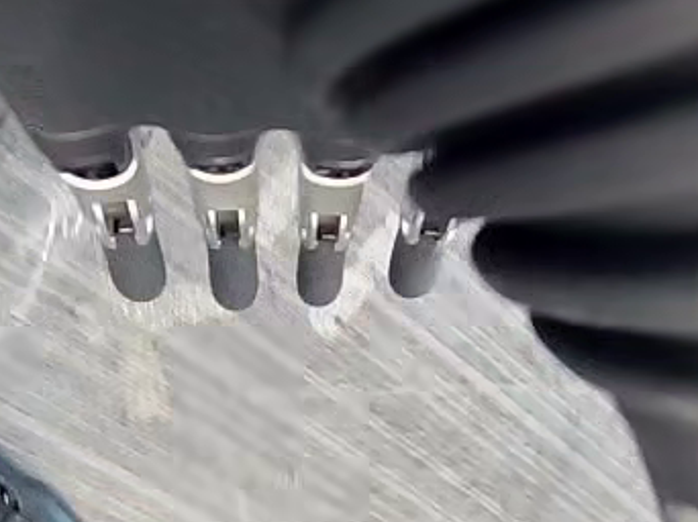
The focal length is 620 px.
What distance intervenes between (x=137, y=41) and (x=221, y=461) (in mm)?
667

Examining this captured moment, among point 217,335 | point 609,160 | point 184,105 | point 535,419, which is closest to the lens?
point 609,160

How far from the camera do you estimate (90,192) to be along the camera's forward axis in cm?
12.5

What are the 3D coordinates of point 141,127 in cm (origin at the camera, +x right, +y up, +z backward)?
(-3.3, 2.1, -10.0)

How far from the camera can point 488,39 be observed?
6.5 cm

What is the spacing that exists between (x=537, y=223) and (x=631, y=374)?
0.068 feet

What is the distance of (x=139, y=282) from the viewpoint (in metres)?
0.157

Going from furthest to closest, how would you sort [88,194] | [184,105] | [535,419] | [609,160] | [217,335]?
[535,419], [217,335], [88,194], [184,105], [609,160]

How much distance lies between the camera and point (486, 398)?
79.4cm

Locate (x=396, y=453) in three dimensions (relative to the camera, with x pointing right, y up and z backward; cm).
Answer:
(6.2, -24.2, -76.0)

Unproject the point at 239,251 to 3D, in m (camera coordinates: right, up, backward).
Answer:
(-0.028, 0.002, -0.161)

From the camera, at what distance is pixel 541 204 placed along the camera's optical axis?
0.070 meters

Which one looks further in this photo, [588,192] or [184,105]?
[184,105]

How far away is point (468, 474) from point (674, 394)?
2.594 ft

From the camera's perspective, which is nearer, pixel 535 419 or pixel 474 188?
pixel 474 188

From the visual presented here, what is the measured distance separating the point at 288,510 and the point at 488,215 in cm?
72.1

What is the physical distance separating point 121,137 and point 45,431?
0.617m

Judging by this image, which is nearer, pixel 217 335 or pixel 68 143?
pixel 68 143

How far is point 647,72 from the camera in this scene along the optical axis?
61 millimetres

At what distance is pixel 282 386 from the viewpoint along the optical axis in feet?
2.288

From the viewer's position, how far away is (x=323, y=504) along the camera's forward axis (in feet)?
2.419

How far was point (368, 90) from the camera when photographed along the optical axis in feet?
0.250

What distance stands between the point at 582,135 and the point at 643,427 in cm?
3.8
